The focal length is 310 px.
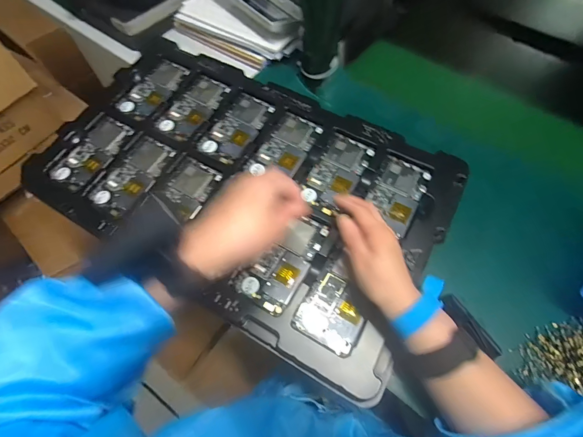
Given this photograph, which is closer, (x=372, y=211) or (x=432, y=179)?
(x=372, y=211)

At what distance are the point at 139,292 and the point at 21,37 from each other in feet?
5.816

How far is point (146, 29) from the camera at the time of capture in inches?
22.17

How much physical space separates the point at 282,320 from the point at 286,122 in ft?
0.940

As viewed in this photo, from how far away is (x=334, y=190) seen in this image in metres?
0.415

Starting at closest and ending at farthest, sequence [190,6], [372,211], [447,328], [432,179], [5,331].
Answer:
[5,331] → [447,328] → [372,211] → [432,179] → [190,6]

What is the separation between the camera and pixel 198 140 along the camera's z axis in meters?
0.459

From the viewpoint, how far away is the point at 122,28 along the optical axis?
552 mm

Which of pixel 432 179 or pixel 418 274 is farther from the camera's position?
pixel 432 179

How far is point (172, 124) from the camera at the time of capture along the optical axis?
47.6 centimetres

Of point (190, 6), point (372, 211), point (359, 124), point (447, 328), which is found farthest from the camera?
point (190, 6)

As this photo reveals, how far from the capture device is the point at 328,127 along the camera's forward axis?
18.25 inches

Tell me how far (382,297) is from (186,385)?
66.9 cm

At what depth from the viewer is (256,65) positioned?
0.533 m

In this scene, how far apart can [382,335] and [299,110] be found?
1.101 ft

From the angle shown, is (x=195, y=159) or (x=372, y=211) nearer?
(x=372, y=211)

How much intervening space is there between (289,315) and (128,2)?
0.642m

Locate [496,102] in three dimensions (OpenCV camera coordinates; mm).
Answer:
(367, -208, 552)

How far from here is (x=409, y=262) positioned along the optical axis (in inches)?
14.44

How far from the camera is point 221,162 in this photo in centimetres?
44.4

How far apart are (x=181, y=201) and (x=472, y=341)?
0.371m

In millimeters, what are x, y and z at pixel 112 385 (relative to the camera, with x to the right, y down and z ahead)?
(-139, 130, 240)

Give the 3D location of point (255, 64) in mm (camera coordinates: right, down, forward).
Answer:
(-62, -267, 534)
